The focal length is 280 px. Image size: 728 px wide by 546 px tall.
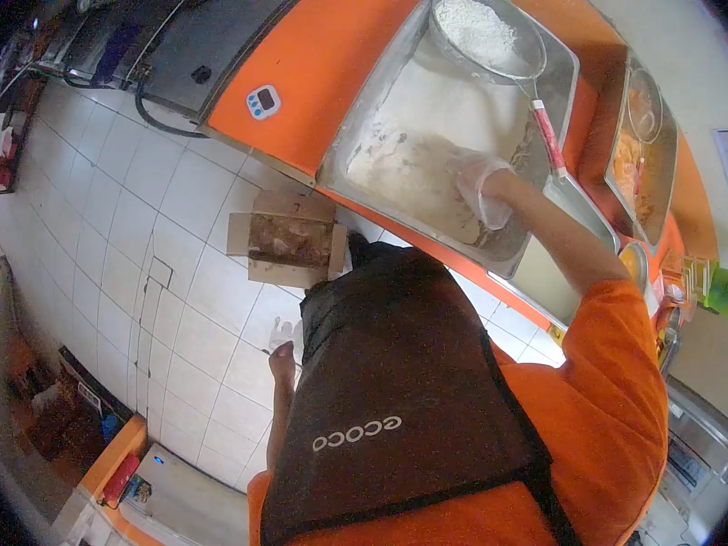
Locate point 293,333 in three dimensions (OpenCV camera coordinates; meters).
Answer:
(-0.208, 0.177, 0.794)

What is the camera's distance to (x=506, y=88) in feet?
1.407

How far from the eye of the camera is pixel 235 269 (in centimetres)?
138.7

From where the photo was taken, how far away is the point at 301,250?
1181 mm

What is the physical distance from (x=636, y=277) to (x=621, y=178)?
1.173 ft

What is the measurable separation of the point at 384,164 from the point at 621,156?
744 millimetres

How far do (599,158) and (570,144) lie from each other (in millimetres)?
142

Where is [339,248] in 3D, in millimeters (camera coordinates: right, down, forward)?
(-96, -97, 1107)

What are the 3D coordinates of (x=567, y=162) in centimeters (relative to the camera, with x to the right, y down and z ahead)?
(48.7, -26.6, 49.9)

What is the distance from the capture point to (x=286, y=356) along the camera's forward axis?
2.189 feet

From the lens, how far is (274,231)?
1144 mm

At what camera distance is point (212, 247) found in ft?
4.454

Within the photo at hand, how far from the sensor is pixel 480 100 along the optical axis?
1.468 ft

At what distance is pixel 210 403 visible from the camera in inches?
60.35

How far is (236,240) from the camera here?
3.655ft
